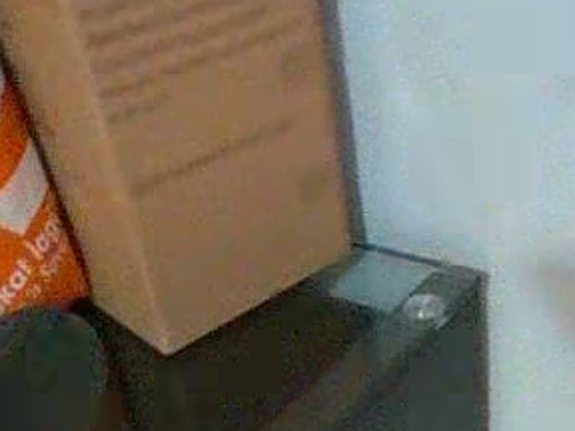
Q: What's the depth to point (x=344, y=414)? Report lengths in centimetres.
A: 44.8 cm
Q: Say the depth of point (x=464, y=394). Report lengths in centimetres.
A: 56.8 cm
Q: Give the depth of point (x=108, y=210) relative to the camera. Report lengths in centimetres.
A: 47.8 cm
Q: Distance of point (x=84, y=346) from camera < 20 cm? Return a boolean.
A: true
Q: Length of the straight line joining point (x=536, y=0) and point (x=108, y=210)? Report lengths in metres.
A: 0.267 m
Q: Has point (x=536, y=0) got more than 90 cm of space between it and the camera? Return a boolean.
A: false
